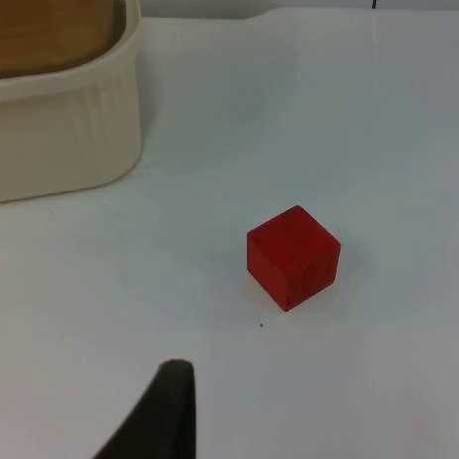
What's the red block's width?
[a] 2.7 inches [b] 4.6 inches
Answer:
[a] 2.7 inches
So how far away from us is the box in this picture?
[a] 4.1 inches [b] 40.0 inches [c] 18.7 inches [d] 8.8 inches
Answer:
[c] 18.7 inches
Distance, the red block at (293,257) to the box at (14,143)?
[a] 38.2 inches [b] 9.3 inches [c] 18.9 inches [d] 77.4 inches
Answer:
[b] 9.3 inches
